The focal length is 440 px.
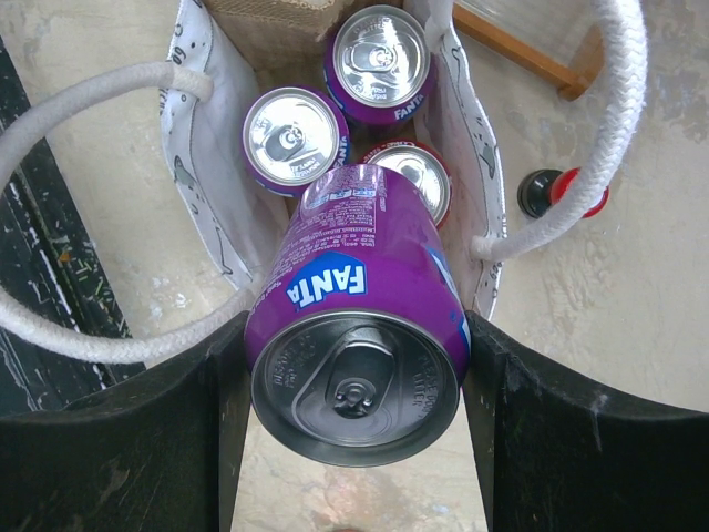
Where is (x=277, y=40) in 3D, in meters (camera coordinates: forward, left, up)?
(0.250, 0.049, 0.134)

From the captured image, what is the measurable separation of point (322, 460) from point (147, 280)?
11.78 inches

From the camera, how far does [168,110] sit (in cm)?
21.1

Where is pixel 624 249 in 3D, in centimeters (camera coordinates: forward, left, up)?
(37.8, -23.0, 1.9)

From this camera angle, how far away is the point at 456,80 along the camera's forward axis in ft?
0.74

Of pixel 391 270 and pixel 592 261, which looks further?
pixel 592 261

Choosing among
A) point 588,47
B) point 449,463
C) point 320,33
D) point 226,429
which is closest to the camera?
point 226,429

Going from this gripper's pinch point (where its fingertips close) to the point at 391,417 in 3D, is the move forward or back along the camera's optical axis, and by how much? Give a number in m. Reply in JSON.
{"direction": "back", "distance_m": 0.028}

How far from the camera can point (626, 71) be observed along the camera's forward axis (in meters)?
0.12

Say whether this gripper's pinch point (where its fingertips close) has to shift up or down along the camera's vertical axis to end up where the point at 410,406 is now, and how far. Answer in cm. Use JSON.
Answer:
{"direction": "down", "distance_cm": 2.1}

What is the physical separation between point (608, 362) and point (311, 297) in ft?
1.24

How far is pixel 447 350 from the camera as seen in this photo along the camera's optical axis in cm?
11.0

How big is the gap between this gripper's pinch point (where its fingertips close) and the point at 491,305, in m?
0.10

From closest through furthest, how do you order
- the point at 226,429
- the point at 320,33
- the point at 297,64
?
the point at 226,429
the point at 320,33
the point at 297,64

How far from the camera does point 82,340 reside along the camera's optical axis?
6.43 inches

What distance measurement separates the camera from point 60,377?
37.5cm

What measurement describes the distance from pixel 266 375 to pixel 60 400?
0.37 m

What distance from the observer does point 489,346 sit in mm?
109

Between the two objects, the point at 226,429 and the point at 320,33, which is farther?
the point at 320,33

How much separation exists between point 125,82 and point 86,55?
210 mm

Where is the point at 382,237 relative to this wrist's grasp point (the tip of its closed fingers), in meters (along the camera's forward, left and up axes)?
(-0.022, -0.007, 0.026)

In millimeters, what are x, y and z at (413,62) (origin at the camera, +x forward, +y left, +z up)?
(240, -29, 116)

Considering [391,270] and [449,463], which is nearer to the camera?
[391,270]

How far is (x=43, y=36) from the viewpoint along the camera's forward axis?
33.7 cm

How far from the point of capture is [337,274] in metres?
0.11

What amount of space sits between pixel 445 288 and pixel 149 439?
3.20 inches
